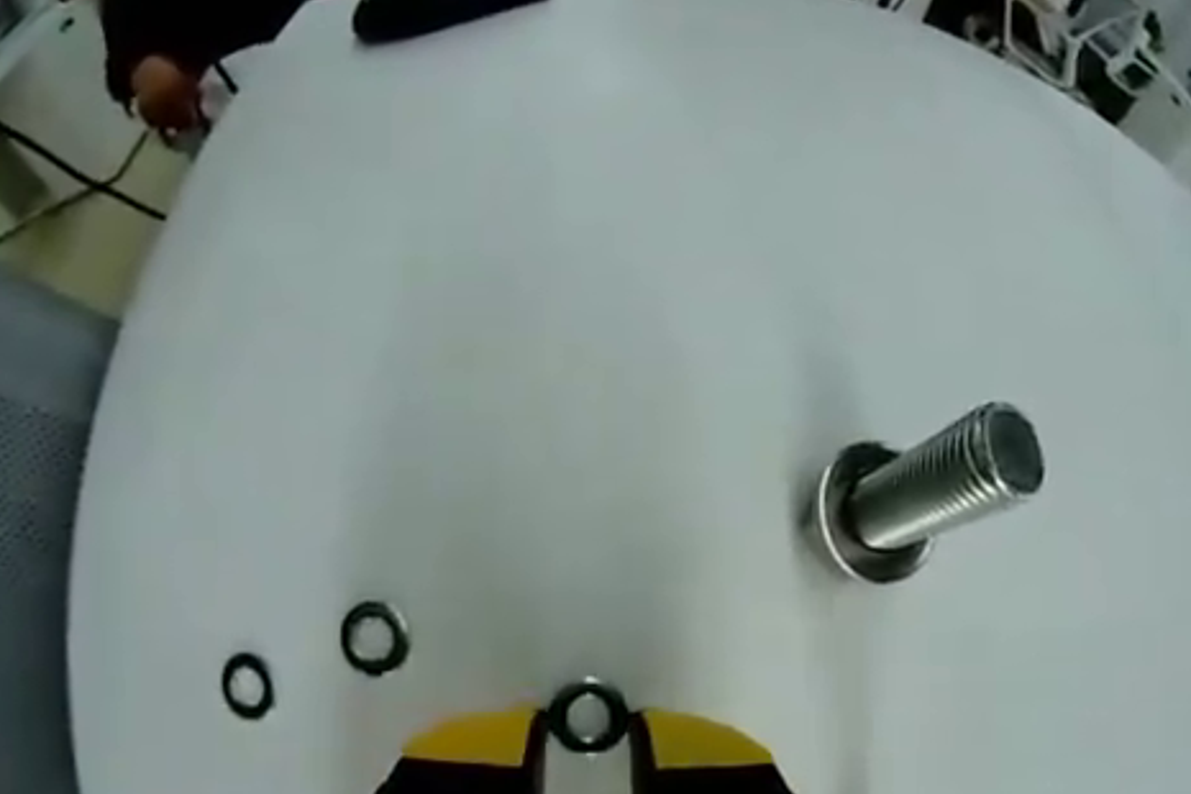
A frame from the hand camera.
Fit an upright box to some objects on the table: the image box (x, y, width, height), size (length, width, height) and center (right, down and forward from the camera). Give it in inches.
silver metal bolt: [809, 402, 236, 182], [1.3, 1.0, 2.6], [2.6, 0.8, 4.1] in

